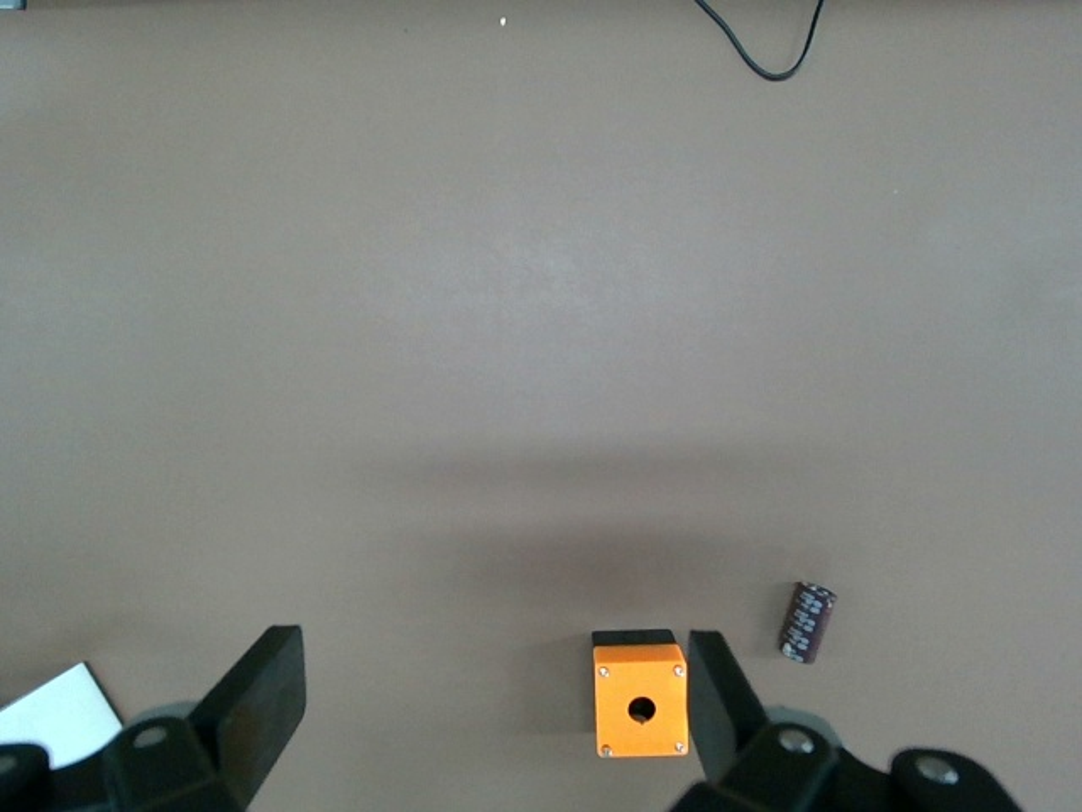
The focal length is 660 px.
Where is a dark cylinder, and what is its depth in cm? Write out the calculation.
Location: (810, 621)
Opposite edges: (792, 660), (818, 583)
Apparent span = sqrt((818 - 792)**2 + (660 - 583)**2) = 81 px
Actual span ~ 6.8 cm
Distance = focal length * actual span / apparent span = 660 * 6.8 / 81 = 55.4 cm
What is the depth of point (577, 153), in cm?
54.1
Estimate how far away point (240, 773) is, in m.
0.119
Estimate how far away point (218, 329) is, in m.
0.559
